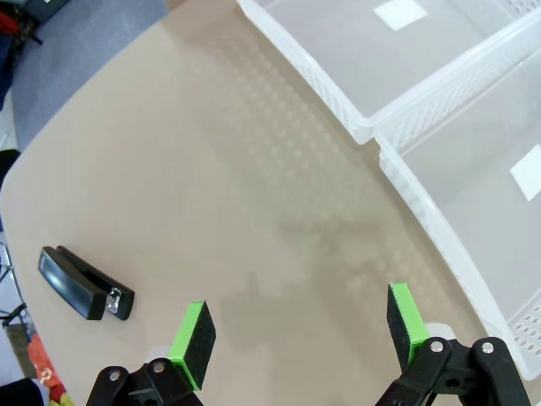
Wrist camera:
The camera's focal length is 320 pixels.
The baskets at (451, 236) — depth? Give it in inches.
6.9 inches

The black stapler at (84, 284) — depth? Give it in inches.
9.8 inches

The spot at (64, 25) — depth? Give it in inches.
68.4 inches

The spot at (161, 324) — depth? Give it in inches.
11.0 inches

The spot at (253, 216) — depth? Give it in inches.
10.9 inches

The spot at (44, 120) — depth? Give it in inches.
62.5 inches

